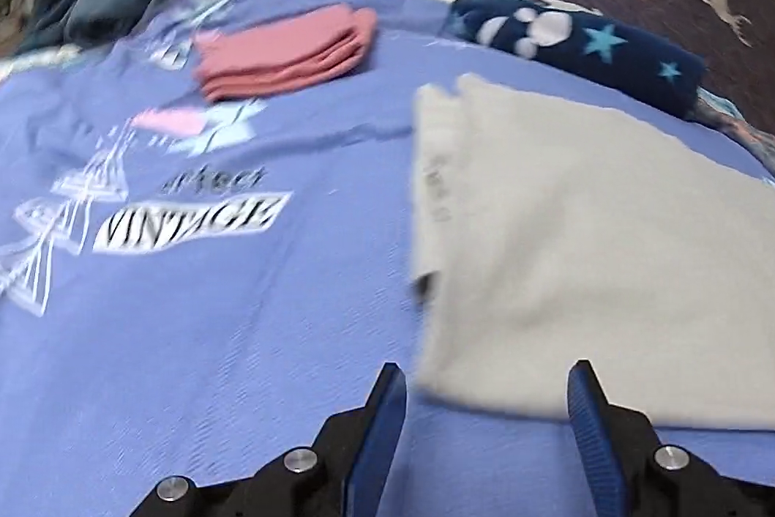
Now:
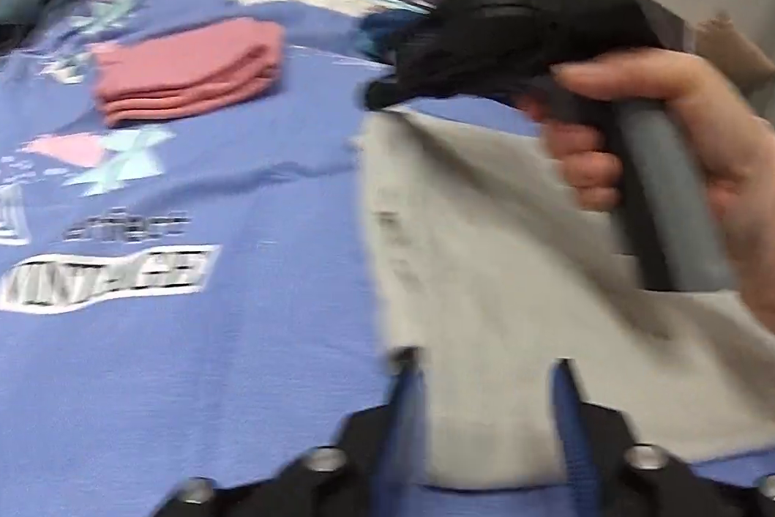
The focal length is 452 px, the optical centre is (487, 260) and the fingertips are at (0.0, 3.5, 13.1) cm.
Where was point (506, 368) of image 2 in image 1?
[539, 319]
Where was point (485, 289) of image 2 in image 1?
[525, 240]
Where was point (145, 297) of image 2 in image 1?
[220, 237]
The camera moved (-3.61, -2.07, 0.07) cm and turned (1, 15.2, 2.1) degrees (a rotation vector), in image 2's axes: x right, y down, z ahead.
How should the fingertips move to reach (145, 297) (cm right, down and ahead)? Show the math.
Match in image 1: (220, 237)
Lens distortion: too large to triangulate
Estimated depth ≈ 17.5 cm
Right of the camera ≈ -16.9 cm
Down from the camera ≈ 1.8 cm
Offset = (right, down, depth) − fingertips = (-16.9, 1.8, 17.5) − (0.0, 3.5, 13.1) = (-16.9, -1.7, 4.4) cm
Between the fingers? no
